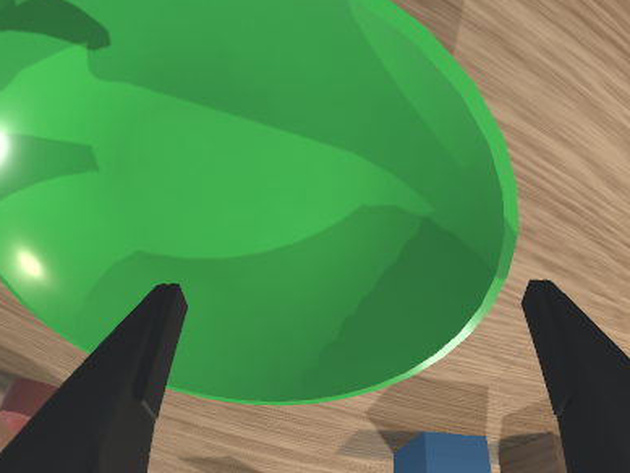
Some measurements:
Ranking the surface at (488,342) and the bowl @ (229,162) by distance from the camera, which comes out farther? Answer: The surface at (488,342).
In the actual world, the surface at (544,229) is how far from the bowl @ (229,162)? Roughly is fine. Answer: 4 inches.
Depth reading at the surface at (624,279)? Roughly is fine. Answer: 6 inches.
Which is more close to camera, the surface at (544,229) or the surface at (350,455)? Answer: The surface at (544,229).
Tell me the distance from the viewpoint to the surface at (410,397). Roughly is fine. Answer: 8 inches.
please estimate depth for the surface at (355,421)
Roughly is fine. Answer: 9 inches.
